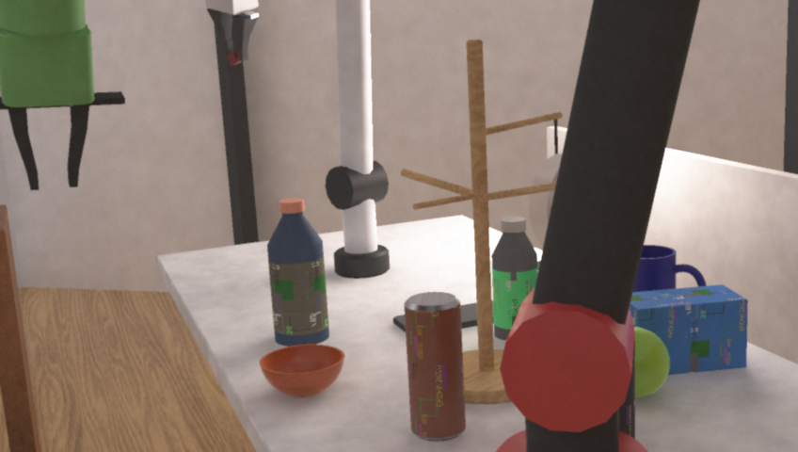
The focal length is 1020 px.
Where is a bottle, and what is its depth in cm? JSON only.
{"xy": [297, 279], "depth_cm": 123.3}
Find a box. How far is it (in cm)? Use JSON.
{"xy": [695, 326], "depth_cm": 108.6}
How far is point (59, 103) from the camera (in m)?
0.854
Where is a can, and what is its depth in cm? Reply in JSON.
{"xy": [435, 365], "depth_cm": 94.3}
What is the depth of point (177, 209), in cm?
442.0
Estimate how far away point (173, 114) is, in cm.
432.2
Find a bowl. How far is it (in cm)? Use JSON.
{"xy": [302, 363], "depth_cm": 114.2}
